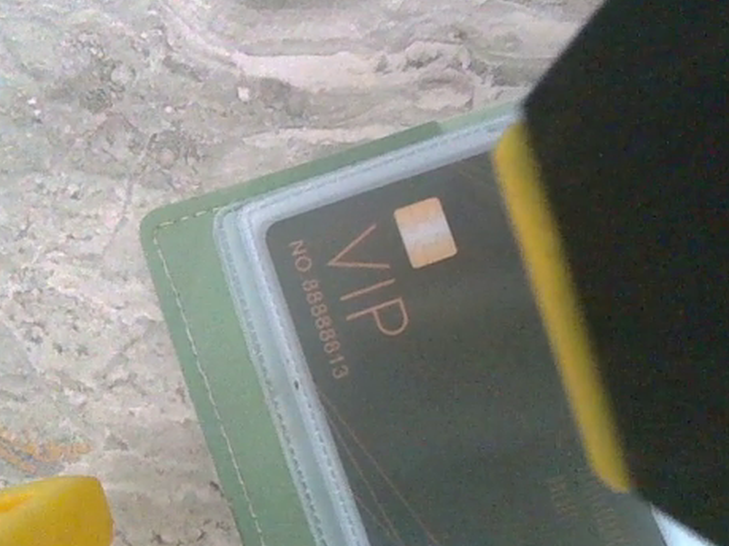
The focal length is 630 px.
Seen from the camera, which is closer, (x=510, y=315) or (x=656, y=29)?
(x=656, y=29)

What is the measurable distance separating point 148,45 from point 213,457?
0.264ft

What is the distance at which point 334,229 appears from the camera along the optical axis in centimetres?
11.0

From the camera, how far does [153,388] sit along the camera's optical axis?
0.390 feet

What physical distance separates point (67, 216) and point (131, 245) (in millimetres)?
14

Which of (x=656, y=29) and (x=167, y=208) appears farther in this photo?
(x=167, y=208)

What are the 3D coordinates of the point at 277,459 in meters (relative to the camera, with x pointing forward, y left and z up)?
(0.108, 0.015, -0.032)

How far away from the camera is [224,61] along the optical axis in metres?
0.12

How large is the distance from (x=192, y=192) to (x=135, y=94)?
0.02m

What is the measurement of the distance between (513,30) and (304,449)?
3.53 inches

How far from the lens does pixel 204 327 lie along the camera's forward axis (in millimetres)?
111

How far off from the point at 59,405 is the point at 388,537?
65mm

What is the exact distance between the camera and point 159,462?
11.7cm

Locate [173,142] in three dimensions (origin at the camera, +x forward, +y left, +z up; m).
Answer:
(0.124, 0.037, 0.025)

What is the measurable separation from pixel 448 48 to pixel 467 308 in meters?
0.05

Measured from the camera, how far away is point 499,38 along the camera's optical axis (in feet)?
0.40

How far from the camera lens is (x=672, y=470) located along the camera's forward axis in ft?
0.16

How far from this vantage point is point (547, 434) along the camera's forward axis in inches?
4.14

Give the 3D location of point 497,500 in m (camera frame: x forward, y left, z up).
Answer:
(0.105, -0.023, -0.039)

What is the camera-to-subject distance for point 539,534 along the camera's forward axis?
104 mm
